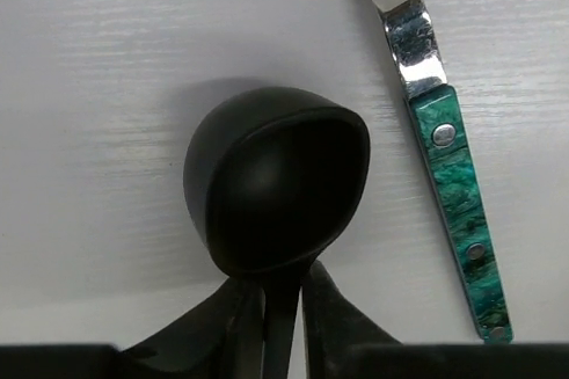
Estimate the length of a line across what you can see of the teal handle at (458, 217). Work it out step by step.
Physical span ≈ 1.2 cm
Opposite edges: (445, 221), (483, 211)
Span in the image = √((483 − 445)² + (221 − 211)²) = 39 px
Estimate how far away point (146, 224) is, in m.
0.138
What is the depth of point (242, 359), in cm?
8.8
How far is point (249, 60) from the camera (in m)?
0.117
